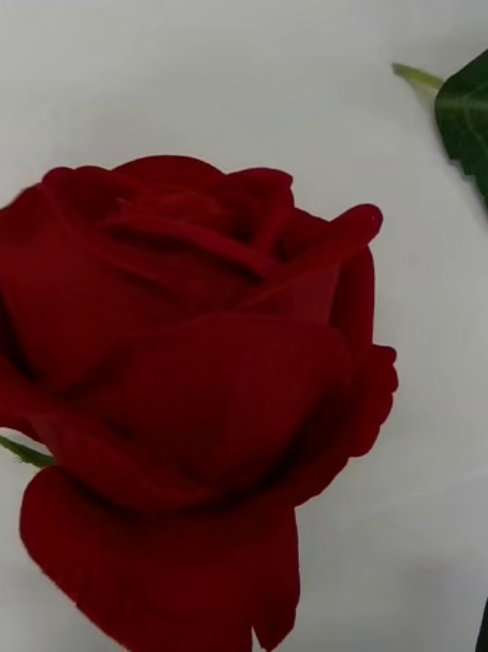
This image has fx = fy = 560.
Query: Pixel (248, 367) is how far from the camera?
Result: 83 mm
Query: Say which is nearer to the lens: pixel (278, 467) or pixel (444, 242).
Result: Pixel (278, 467)
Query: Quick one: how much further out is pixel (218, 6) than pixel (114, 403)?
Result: 50 mm
